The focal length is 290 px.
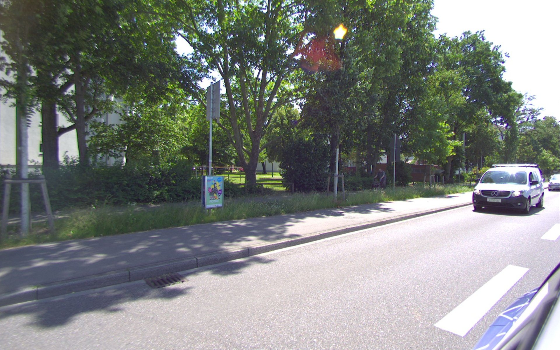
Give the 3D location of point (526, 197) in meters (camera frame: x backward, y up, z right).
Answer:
(-10.57, -0.89, 9.13)

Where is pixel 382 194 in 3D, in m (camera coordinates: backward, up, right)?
(-13.84, -1.03, 5.09)

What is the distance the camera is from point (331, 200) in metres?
11.2

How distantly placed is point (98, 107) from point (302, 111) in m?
21.4

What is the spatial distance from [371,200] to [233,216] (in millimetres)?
7033

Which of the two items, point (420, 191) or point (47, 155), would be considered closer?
point (420, 191)

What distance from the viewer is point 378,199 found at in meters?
13.0

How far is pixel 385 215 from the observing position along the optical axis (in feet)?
30.4

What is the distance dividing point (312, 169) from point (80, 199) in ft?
37.3

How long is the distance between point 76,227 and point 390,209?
31.0ft

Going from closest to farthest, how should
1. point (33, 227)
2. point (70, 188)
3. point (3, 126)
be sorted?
point (33, 227) → point (70, 188) → point (3, 126)

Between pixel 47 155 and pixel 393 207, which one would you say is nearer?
pixel 393 207

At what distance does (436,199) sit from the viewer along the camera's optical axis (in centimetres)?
1423

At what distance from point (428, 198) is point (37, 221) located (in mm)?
15800

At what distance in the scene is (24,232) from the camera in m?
5.74

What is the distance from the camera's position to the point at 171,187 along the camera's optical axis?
37.7 ft

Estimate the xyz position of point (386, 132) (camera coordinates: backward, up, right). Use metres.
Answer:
(-21.76, 2.85, 8.25)

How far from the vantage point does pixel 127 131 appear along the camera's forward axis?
24795 mm

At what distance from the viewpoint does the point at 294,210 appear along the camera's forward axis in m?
9.55

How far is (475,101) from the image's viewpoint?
3158 centimetres

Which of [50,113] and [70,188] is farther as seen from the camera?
[50,113]

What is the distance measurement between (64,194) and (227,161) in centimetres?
3964

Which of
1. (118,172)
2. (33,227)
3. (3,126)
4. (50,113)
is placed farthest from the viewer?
(3,126)
